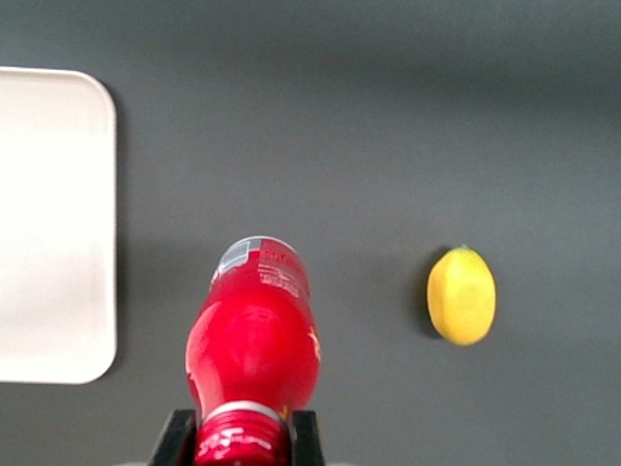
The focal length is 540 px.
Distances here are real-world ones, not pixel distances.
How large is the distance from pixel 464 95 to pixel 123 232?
31.8 centimetres

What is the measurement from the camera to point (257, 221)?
0.471 meters

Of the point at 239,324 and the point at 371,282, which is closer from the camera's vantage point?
the point at 239,324

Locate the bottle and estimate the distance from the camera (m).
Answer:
(251, 341), 0.163 m

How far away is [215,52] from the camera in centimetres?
44.9

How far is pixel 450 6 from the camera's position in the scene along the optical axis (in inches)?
18.54

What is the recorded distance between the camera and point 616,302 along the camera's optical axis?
52.8 cm

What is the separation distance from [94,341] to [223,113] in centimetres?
23.1

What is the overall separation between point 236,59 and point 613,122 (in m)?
0.339

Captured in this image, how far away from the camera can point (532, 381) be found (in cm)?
52.8

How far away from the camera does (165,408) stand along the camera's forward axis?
1.581 feet

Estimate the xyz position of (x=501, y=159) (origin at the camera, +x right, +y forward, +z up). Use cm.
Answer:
(16.9, 49.4, 6.5)

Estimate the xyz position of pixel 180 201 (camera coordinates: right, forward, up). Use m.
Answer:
(-0.113, 0.460, 0.027)

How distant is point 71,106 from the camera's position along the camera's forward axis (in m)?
0.437

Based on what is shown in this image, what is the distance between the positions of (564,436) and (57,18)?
603 mm

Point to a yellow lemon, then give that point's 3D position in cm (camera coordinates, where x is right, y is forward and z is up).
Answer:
[459, 295], at (12.5, 46.3, -5.3)

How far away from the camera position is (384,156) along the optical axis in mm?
479

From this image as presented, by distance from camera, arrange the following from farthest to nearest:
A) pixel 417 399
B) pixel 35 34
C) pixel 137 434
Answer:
pixel 417 399 > pixel 137 434 > pixel 35 34

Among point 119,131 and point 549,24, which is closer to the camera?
point 119,131
